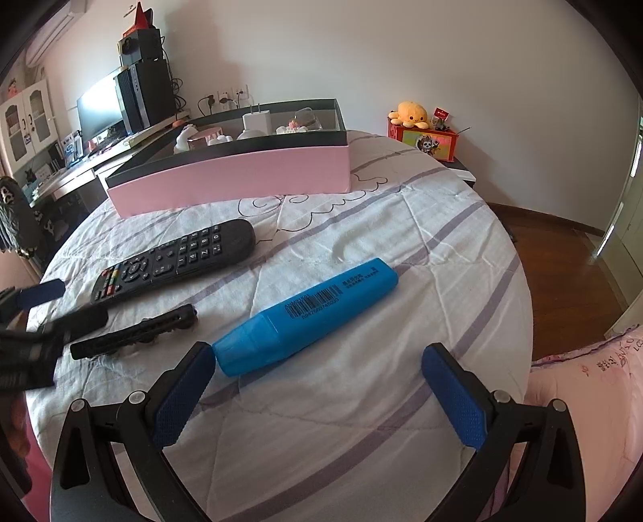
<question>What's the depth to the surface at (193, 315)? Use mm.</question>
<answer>Its depth is about 126 mm.</answer>
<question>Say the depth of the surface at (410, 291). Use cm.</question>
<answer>About 13.5 cm from the camera.</answer>
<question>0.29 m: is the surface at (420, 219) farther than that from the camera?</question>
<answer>No.</answer>
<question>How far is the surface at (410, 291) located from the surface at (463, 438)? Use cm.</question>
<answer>Around 8.8 cm.</answer>
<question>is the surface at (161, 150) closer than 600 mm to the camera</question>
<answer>Yes.</answer>
